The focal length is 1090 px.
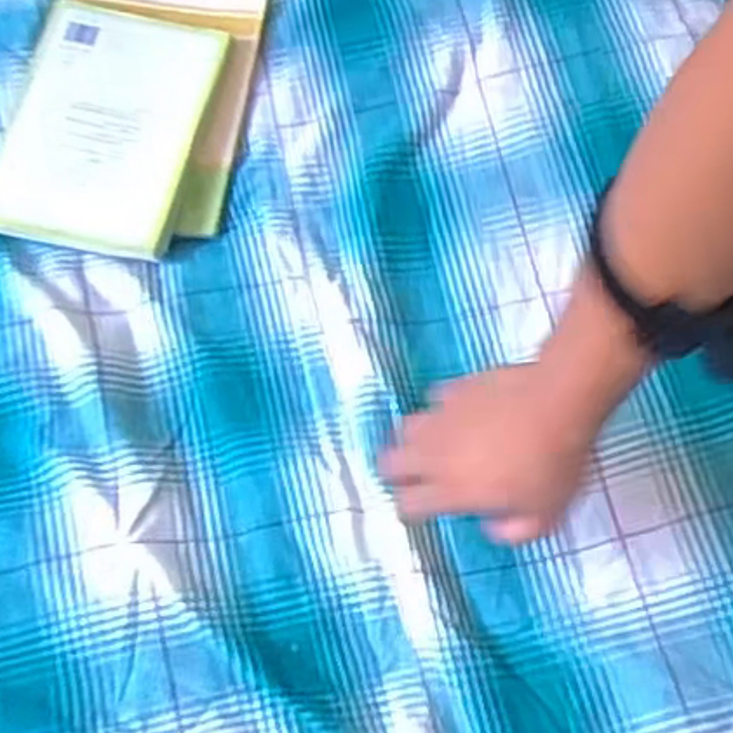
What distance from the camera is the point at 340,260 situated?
0.770 meters

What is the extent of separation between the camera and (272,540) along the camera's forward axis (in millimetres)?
689

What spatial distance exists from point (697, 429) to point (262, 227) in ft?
1.110

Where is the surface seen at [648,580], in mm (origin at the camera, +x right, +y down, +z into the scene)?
(171, 130, 644)

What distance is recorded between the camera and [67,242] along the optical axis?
79.9cm

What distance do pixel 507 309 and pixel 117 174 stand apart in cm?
29.9

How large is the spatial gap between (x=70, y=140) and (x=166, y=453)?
10.11 inches

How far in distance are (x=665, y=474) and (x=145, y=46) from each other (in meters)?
0.496

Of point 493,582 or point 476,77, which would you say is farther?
point 476,77

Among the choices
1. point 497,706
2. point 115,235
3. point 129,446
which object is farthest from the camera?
point 115,235

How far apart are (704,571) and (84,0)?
0.611 m

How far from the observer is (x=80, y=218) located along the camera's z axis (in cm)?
79.7

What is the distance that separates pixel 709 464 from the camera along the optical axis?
667 millimetres

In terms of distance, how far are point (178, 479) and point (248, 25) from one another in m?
0.363

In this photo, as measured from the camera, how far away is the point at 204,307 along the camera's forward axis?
763 mm

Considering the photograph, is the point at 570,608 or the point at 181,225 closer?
the point at 570,608

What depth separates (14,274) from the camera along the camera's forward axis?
773mm

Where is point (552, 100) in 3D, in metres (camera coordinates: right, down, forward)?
(0.139, -0.198, 0.802)

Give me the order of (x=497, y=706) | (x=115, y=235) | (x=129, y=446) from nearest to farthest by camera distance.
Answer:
(x=497, y=706) → (x=129, y=446) → (x=115, y=235)

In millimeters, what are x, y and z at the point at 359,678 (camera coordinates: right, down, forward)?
(-4, 187, 651)

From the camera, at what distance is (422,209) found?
0.784m

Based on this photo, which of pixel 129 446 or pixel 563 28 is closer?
pixel 129 446

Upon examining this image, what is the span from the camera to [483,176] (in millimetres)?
790
